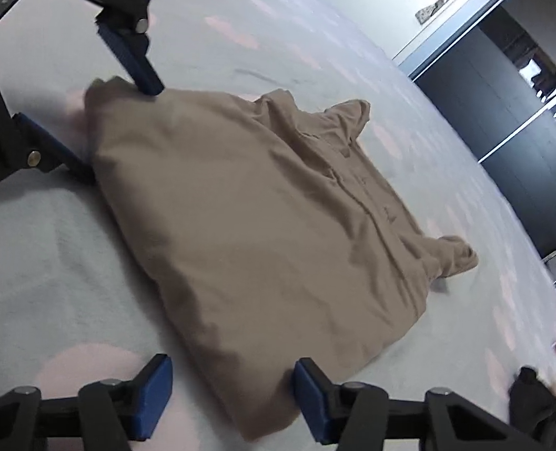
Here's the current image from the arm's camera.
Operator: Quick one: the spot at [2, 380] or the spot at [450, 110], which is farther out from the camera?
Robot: the spot at [450, 110]
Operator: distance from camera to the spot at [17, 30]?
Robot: 21.1 cm
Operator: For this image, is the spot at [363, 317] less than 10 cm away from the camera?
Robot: nope
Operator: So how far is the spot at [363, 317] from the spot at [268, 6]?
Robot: 67.7 cm
